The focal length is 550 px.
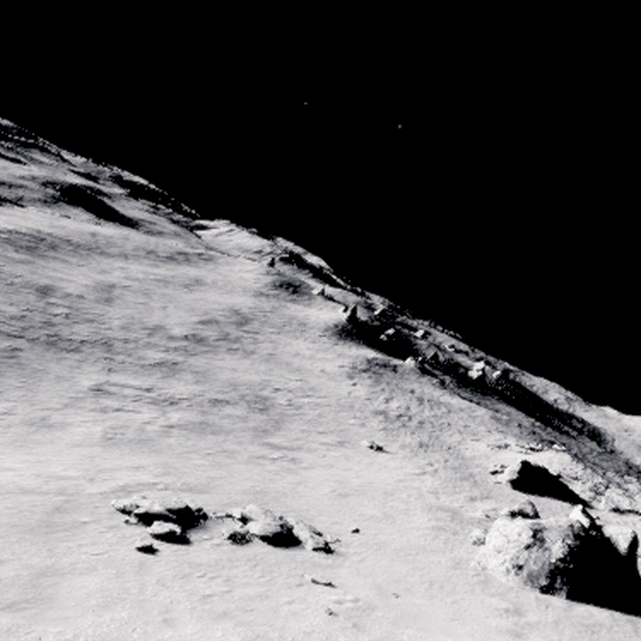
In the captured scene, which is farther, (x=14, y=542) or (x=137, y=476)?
(x=137, y=476)

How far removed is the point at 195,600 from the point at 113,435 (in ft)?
54.7

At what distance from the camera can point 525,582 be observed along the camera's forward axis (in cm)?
1665

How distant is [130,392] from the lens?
117 ft

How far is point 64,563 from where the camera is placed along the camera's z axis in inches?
454

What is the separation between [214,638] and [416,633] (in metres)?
4.77

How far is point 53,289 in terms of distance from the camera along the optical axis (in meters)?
56.6

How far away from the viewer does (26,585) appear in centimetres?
1012

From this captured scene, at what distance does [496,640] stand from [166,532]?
8857mm

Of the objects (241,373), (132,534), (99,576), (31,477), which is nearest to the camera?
(99,576)

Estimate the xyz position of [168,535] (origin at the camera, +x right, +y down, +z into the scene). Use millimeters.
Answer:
(-4281, 6077, 14311)

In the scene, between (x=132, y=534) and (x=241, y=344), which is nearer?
(x=132, y=534)

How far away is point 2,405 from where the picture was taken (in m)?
24.9

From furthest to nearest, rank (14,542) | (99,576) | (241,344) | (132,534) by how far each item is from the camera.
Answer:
1. (241,344)
2. (132,534)
3. (14,542)
4. (99,576)

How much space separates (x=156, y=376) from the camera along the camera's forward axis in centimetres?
4199

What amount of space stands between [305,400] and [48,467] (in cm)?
3272

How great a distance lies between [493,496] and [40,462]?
27.5m

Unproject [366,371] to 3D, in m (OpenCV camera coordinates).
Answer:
(5.89, 7.26, 72.75)

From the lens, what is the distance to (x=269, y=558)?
48.3ft

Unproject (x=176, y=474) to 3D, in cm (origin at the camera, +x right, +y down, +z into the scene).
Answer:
(-602, 648, 2170)

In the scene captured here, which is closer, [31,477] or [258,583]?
[258,583]

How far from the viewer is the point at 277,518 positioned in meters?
17.5

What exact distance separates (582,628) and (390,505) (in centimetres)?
1162
